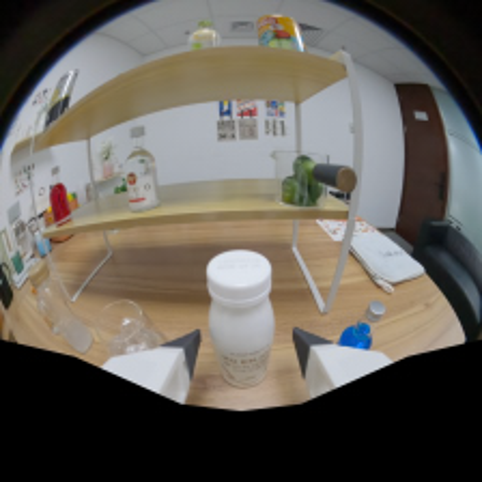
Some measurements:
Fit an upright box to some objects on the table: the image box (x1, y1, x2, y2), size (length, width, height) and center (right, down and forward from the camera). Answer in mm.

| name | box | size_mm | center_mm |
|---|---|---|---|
| white plastic bottle | [207, 250, 275, 387] | [40, 38, 152] | [4, 86, 134] |

